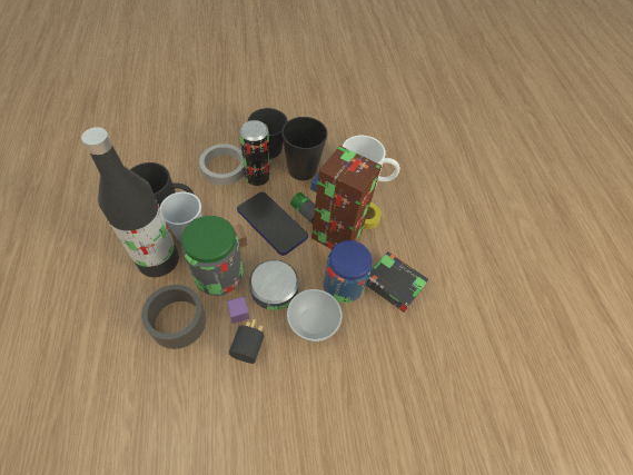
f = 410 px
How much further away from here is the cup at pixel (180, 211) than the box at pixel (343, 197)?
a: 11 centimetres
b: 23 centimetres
a
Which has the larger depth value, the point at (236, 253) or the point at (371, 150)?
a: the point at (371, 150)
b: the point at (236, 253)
a
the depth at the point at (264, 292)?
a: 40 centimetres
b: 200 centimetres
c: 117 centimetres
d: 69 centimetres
d
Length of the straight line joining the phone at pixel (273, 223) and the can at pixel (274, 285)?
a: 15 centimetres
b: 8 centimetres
a
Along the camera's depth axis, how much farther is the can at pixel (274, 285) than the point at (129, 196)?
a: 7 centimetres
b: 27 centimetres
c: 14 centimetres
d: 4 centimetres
c
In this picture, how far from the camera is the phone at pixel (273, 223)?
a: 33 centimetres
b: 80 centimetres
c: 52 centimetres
b
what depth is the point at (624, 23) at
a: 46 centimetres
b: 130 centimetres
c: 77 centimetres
b
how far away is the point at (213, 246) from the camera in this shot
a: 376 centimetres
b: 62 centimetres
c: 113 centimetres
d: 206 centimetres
b
